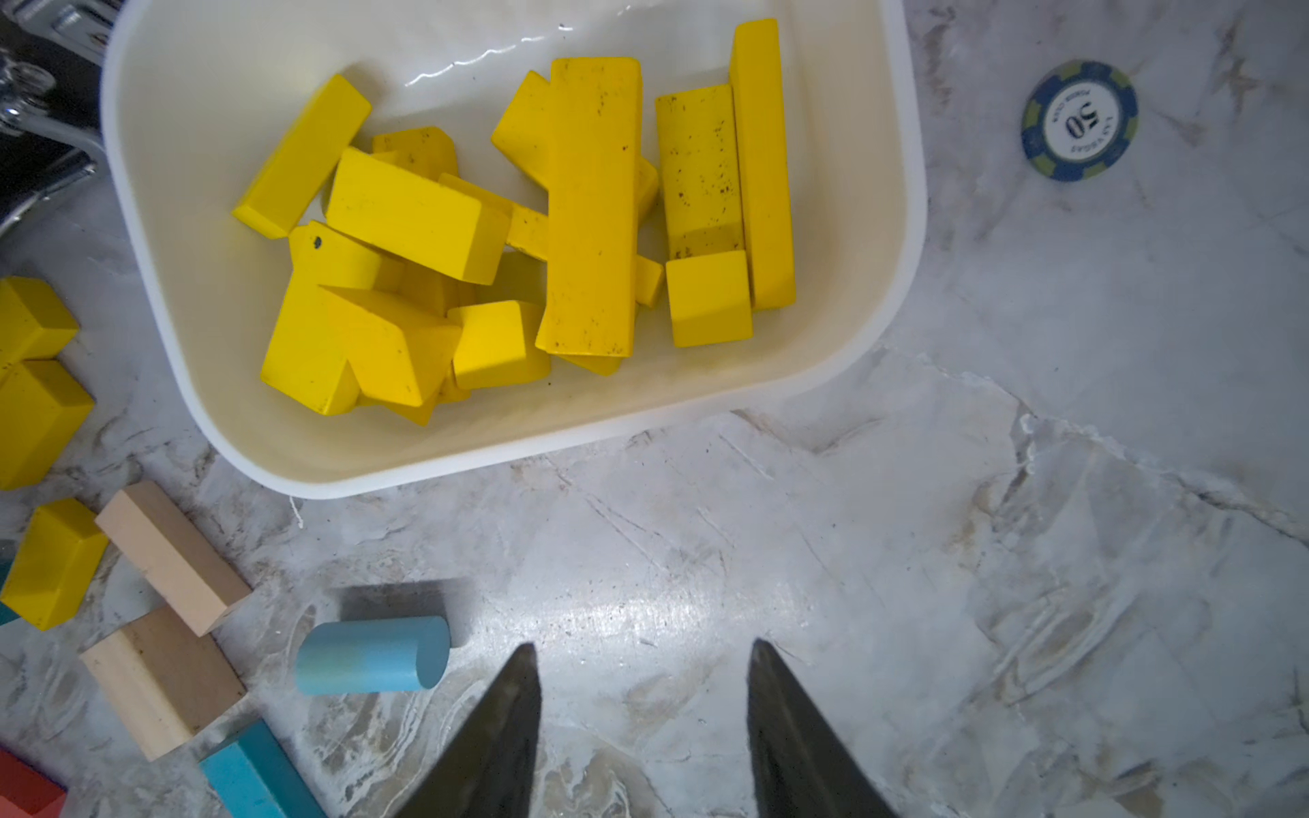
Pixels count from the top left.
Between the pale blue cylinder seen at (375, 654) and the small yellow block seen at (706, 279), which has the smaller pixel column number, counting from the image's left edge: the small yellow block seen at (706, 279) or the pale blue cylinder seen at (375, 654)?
the pale blue cylinder
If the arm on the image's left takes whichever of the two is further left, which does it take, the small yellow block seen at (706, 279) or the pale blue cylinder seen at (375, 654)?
the pale blue cylinder
